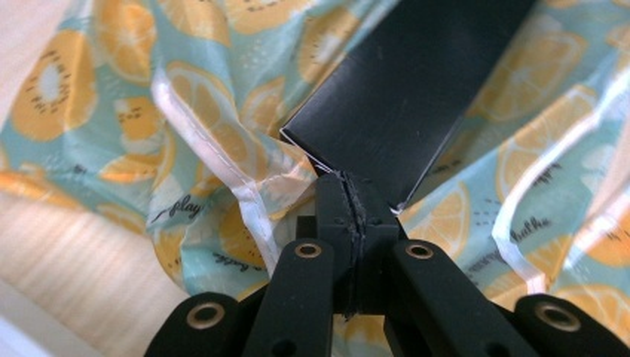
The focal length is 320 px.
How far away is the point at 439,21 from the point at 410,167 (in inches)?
3.31

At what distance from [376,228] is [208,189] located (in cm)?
8.2

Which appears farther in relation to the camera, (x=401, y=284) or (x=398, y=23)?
(x=398, y=23)

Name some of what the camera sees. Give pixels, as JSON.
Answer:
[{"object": "fruit-print bag", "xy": [184, 112]}]

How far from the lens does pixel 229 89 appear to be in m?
0.15

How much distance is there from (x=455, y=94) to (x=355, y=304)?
108 mm

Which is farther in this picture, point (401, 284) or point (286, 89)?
point (286, 89)

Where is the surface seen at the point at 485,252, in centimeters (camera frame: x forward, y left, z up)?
(13.5, -7.1, -3.1)

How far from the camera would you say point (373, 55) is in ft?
0.47

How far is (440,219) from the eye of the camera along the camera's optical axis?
0.14 meters

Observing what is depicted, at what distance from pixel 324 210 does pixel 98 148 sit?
0.12m

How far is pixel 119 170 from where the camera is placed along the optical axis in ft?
0.46

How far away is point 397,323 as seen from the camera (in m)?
0.07

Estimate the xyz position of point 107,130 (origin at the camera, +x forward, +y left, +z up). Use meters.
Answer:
(0.148, 0.096, 0.022)

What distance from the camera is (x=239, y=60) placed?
16.3 cm

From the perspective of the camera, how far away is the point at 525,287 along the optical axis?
0.12 metres

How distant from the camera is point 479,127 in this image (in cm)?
16.5

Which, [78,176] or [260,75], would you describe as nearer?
[78,176]
